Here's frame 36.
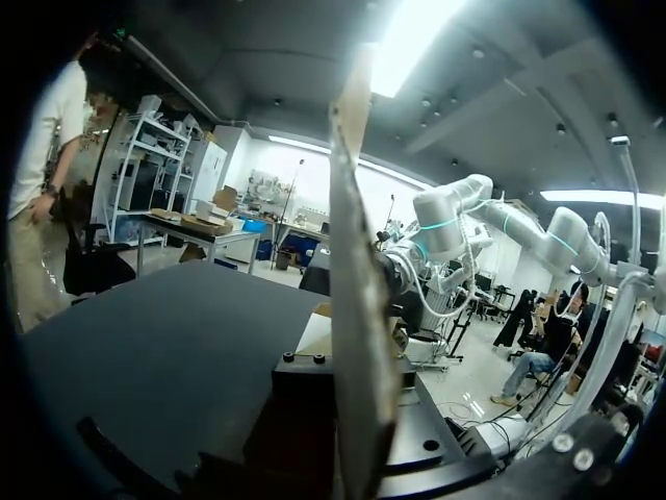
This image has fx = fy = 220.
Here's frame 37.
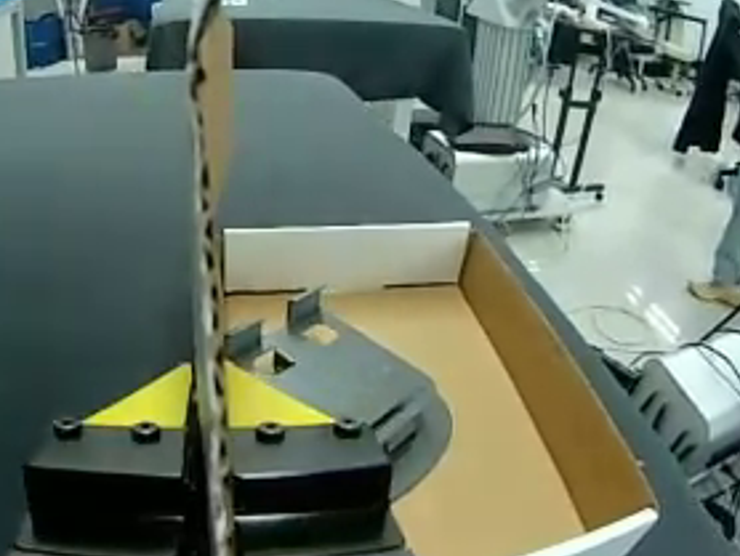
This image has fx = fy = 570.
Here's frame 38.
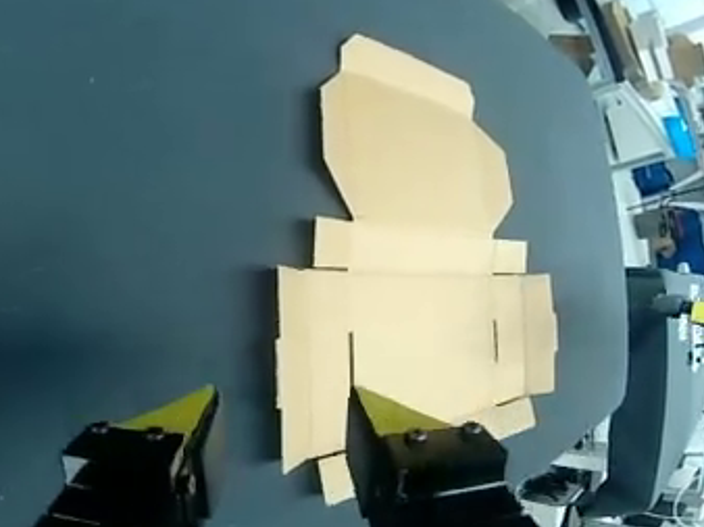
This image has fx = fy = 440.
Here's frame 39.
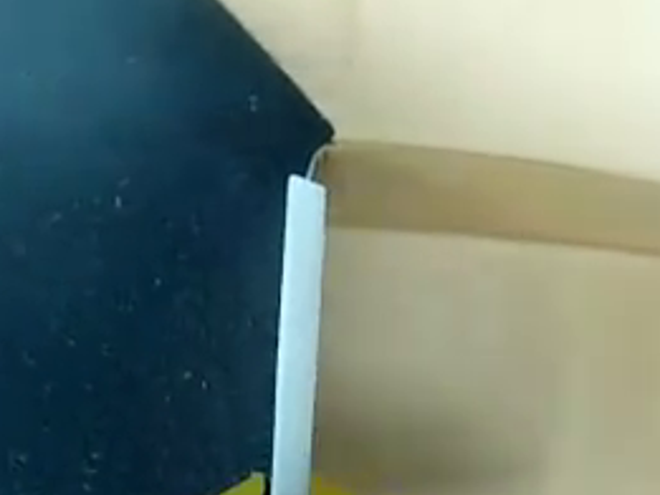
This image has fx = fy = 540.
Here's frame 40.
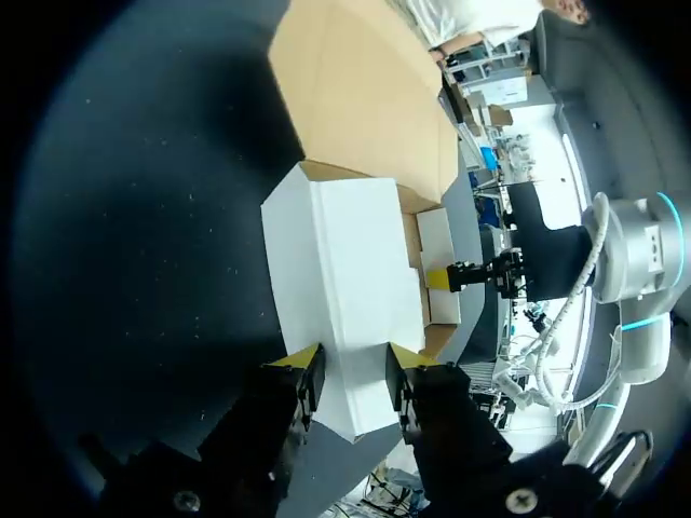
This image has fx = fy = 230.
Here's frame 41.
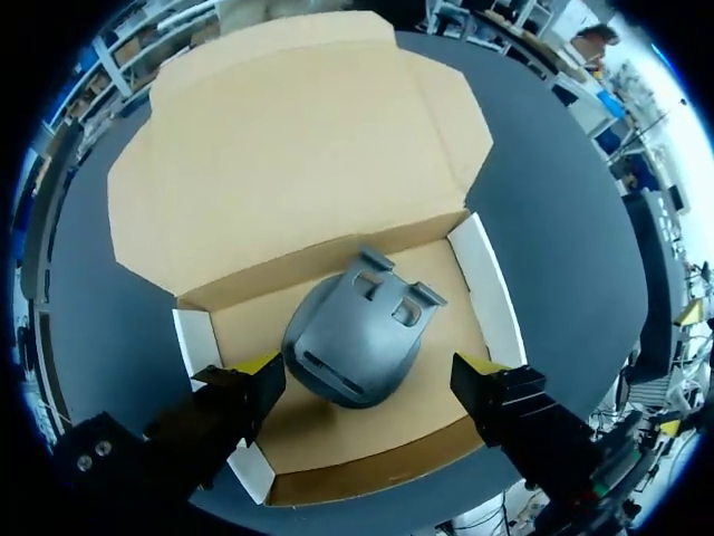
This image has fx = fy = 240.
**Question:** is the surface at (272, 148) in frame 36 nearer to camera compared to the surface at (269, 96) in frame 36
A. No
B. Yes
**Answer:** A

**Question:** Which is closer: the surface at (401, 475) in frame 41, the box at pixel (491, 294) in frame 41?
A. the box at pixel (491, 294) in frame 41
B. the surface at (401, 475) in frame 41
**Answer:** B

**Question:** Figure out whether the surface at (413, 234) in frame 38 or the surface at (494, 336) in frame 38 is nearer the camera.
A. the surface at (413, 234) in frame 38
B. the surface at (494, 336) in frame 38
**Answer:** A

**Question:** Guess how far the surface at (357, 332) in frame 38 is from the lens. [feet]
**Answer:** 1 ft

